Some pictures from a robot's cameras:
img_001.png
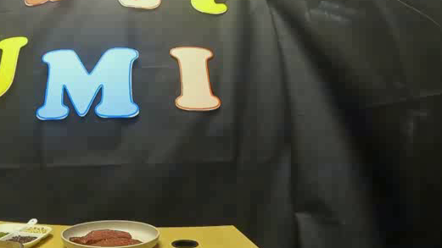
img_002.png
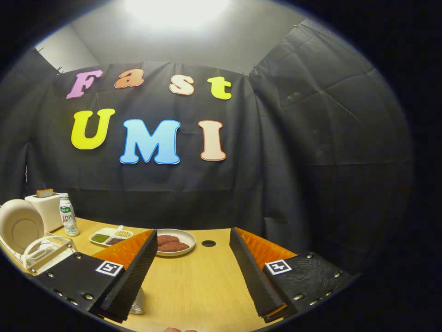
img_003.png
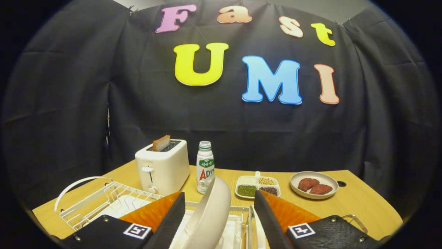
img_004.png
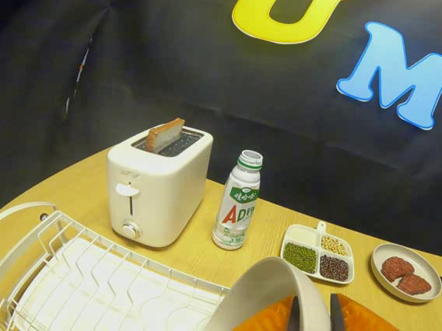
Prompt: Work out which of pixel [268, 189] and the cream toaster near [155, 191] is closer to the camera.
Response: cream toaster near [155, 191]

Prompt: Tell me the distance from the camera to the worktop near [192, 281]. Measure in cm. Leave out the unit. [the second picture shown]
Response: 25.5

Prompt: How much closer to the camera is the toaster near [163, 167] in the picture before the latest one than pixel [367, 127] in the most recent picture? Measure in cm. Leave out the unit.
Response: 27.4

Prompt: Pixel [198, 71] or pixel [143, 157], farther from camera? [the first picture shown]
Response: pixel [198, 71]

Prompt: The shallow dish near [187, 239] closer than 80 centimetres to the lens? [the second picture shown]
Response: Yes.

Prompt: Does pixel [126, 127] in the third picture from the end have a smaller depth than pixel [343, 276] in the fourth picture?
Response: No.

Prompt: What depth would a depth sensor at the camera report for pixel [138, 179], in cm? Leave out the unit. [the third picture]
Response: 48.7

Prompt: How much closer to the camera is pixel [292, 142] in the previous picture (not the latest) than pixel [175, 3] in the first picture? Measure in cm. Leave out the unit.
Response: 29.1

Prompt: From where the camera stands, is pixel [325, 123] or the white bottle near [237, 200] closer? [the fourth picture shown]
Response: white bottle near [237, 200]

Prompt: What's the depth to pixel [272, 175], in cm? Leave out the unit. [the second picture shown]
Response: 85.0

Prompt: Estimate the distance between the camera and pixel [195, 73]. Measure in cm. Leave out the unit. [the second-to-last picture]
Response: 80.0

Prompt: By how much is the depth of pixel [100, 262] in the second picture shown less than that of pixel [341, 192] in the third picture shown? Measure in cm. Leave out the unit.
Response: 33.5

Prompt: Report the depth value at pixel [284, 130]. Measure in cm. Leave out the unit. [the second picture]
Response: 78.8

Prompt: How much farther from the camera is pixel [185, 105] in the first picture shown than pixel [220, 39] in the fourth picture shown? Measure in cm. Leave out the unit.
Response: 25.6

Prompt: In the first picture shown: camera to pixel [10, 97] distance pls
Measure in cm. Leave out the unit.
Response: 76.5

